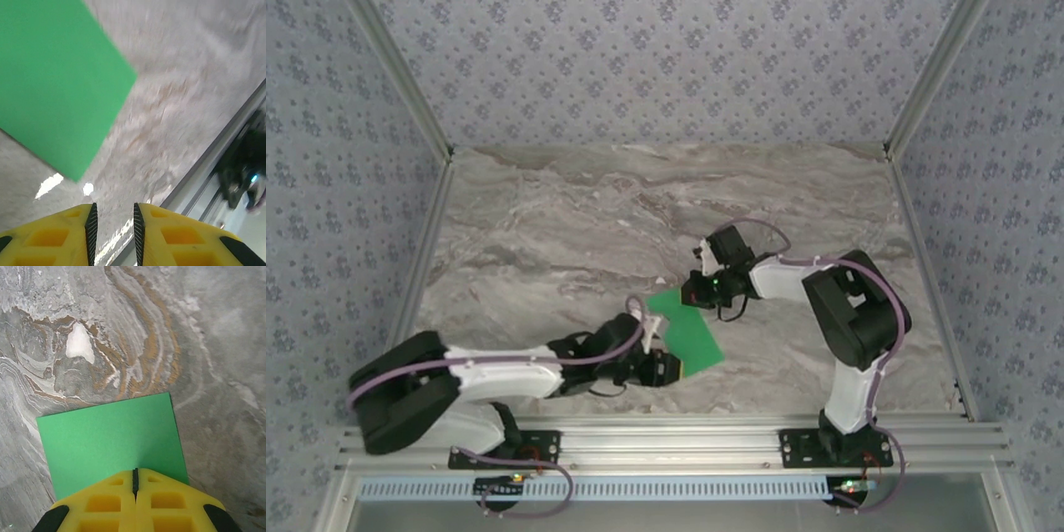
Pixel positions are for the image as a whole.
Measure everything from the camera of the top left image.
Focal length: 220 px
The lateral shift required before the jaws line up with the rail located at (205, 160) is 0.103 m to the right.
In the pointing direction, the distance still to close between the jaws and the rail located at (205, 160) is 0.143 m.
